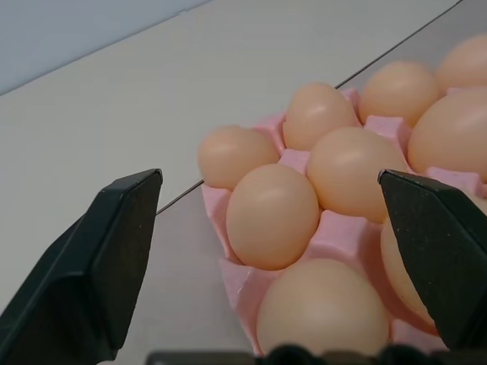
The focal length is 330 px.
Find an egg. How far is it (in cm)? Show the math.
Position in the image: (321, 308)
Endpoints: (261, 305), (383, 307)
Span in the image = sqrt((383 - 261)^2 + (307 - 305)^2) = 122 px
True span ≈ 3.9 cm
Distance from the camera = focal length * true span / span in the image = 330 * 3.9 / 122 = 10.5 cm
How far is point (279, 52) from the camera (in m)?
0.336
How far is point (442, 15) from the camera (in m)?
0.318
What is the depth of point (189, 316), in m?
0.144
